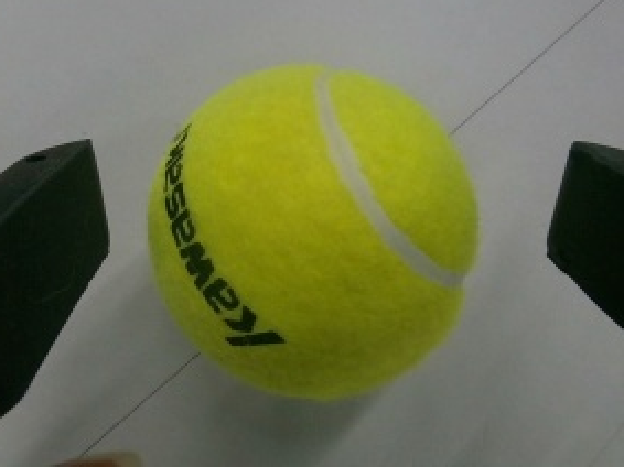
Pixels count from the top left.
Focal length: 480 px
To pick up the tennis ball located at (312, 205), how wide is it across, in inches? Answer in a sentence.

To grasp the tennis ball located at (312, 205), the gripper must open about 2.1 in.

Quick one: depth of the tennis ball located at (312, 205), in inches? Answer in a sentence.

The tennis ball located at (312, 205) sits 2.8 in from the camera.

